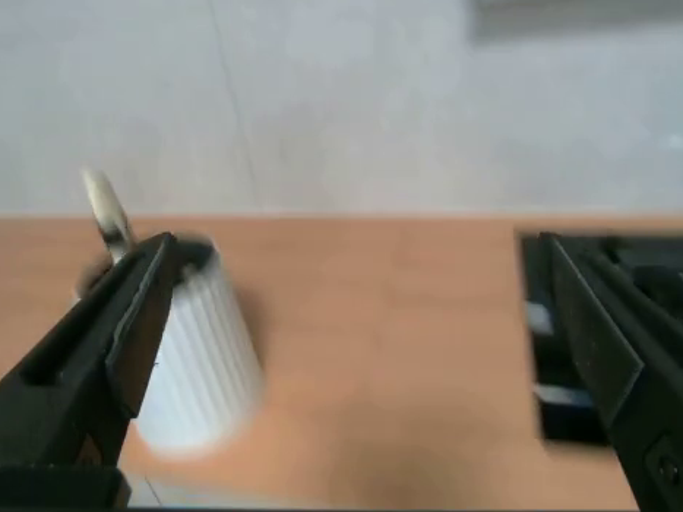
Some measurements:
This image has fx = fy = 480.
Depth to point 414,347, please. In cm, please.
~63cm
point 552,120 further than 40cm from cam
Yes
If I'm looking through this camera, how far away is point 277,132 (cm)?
~92cm
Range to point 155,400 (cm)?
~47cm
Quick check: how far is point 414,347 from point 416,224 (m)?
~0.32m
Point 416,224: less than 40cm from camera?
No
